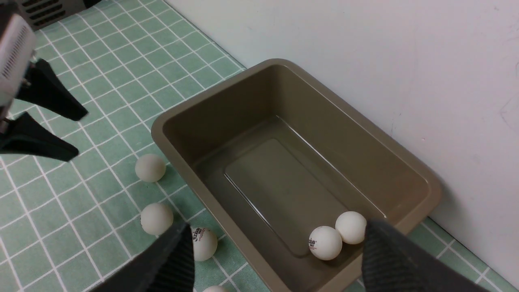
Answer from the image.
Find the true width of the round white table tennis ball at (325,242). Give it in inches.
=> 1.6
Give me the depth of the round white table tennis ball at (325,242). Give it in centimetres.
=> 43.1
